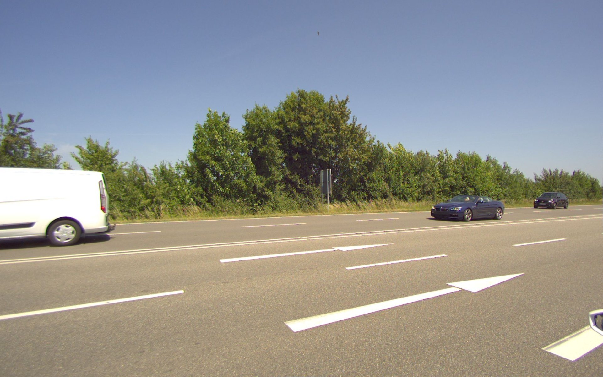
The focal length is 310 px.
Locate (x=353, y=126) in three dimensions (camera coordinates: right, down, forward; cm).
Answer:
(384, -478, 2396)

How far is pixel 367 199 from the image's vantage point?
27.3 m

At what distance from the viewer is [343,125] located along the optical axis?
79.3ft

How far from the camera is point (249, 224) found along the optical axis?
12774mm

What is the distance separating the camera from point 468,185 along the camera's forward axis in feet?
104

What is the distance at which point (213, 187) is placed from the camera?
21.0m

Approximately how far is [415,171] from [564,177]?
2718 centimetres

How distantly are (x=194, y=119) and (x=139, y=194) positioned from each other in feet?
48.9

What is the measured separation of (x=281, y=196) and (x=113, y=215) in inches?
582

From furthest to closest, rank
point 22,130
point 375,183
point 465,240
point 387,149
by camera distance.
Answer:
1. point 387,149
2. point 375,183
3. point 22,130
4. point 465,240

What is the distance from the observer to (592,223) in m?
14.2

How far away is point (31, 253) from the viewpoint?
7082mm

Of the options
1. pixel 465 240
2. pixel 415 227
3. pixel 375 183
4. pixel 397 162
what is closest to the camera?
pixel 465 240

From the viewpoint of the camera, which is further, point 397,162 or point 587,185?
point 587,185

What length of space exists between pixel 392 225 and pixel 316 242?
5.39 meters

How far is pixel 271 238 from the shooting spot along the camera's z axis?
920 cm

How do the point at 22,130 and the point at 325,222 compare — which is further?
the point at 22,130

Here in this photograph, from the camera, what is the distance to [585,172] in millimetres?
47074

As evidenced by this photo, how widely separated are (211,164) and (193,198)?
2491mm

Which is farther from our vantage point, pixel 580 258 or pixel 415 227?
pixel 415 227

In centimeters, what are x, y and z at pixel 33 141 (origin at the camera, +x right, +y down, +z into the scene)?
(-1554, -274, 1775)

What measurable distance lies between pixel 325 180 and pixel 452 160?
21117 millimetres

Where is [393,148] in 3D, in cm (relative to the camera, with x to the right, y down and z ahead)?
(904, -407, 3112)
